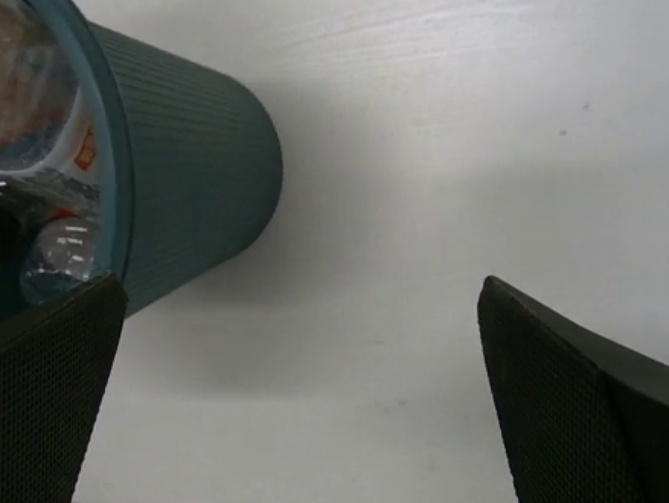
1. How far from the camera would you say the bin at pixel 195,173 is (mm)? No need to be exact. Tell me briefly.
About 323 millimetres.
2. What's the distance to the spot at pixel 102,262 from the camera position (mm)? No need to be exact. Tell me briefly.
Roughly 253 millimetres.
3. Determine the distance from the spot at pixel 556,244 to the bin at pixel 195,173. In mm, please. No need to be exact. Answer in a sentence.
That's roughly 254 millimetres.
4. Tell me which of the spot at pixel 169,205 and the spot at pixel 415,497 sits nearer to the lens. Tell me briefly.
the spot at pixel 169,205
5. Checking: how far is the spot at pixel 556,244 from my camera right now (mm)? No need to be exact. Tell me briefly.
421 millimetres.
